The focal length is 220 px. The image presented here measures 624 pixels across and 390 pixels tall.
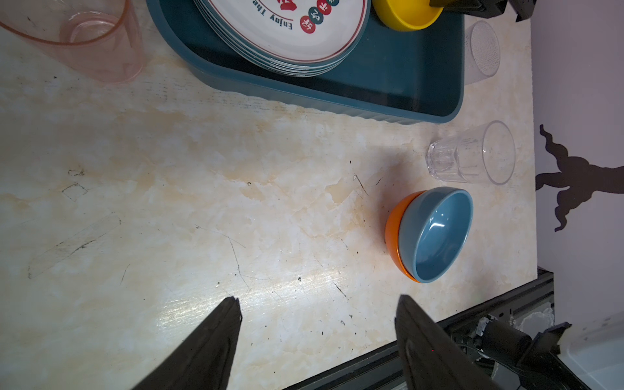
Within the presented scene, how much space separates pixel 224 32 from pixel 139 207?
6.72 inches

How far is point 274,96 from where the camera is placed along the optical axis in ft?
0.72

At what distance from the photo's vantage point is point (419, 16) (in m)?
0.30

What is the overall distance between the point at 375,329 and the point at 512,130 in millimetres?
500

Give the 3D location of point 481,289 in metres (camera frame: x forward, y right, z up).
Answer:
(0.430, 0.327, -0.191)

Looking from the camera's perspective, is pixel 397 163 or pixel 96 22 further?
pixel 397 163

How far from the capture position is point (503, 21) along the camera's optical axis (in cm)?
47.6

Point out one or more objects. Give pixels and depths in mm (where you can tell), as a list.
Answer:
- orange bowl (393,233): 273 mm
- pinkish cup (84,37)

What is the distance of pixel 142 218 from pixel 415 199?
0.961 ft

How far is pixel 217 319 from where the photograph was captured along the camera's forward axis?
0.252 feet

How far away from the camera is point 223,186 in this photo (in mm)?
235

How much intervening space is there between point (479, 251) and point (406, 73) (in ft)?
1.14

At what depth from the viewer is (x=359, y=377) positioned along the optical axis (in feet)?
0.99

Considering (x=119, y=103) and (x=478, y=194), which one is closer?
(x=119, y=103)

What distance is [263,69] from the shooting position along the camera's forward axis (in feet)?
0.81

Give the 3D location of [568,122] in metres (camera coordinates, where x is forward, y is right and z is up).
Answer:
(0.525, 0.611, 0.142)

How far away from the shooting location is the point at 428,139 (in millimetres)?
372
